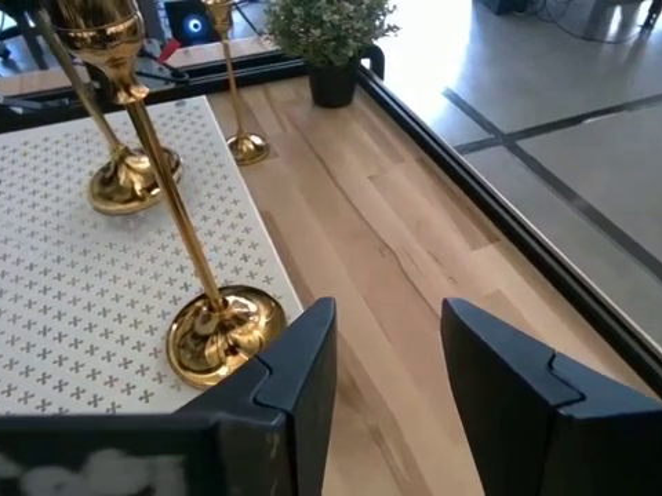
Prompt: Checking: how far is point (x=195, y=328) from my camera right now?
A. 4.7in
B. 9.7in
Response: B

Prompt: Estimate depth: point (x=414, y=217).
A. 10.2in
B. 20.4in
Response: B

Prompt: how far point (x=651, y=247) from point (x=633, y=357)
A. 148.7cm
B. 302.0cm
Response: A

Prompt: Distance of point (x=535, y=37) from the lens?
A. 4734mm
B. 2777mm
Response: B

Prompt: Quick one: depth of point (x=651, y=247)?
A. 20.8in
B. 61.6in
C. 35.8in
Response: B

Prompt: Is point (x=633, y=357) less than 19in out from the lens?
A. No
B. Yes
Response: B

